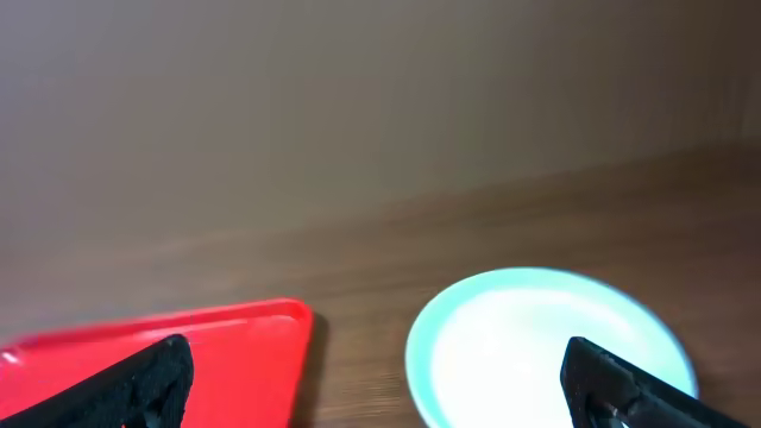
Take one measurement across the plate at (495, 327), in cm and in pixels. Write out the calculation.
Actual size ≈ 19.1 cm
Opposite edges: (407, 347), (681, 347)
Apparent size = 681 - 407 = 274 px
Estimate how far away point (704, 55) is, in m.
0.53
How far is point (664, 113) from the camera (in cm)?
56.3
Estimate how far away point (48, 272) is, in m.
0.64
